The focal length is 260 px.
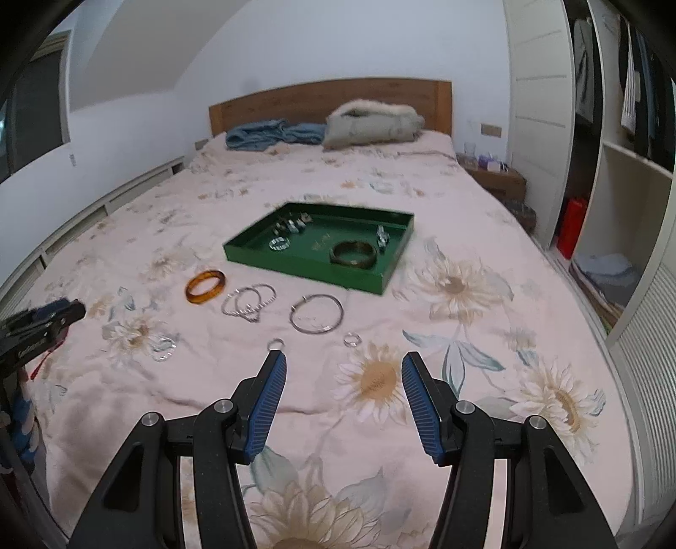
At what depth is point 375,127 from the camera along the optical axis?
1171 millimetres

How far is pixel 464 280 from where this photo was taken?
1.157 ft

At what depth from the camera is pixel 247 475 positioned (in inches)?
6.90

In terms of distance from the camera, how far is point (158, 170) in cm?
166.8

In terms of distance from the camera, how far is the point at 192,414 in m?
0.220

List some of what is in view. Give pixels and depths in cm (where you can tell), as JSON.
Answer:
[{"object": "tray", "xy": [382, 282], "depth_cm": 34.2}, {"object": "floral-covered bed", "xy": [444, 262], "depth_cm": 39.1}, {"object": "amber bangle", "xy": [205, 286]}]

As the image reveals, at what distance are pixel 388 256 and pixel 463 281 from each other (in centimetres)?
13.0

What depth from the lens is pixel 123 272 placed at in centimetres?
45.7

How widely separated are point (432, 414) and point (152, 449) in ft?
0.286

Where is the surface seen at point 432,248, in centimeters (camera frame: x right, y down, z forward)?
(15.0, -6.8, 42.1)

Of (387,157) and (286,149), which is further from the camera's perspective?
(286,149)

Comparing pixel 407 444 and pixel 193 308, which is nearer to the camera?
pixel 407 444

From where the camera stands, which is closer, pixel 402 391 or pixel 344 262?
pixel 402 391

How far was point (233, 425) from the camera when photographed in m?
0.068

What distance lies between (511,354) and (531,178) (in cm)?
159.9

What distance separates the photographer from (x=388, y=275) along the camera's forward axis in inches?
14.27

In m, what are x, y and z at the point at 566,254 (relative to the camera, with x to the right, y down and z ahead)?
(1.232, -0.186, 1.043)

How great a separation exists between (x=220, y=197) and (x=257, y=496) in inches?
34.84
